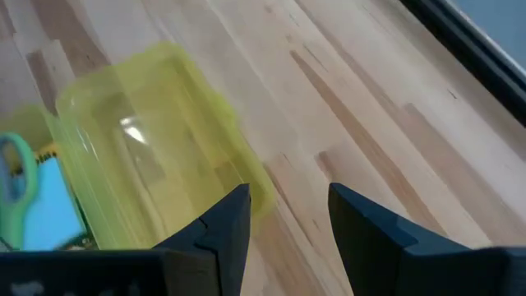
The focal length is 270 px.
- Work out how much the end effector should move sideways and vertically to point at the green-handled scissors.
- Left by 9.2 in, then down by 2.8 in.
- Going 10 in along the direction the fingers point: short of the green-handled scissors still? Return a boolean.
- False
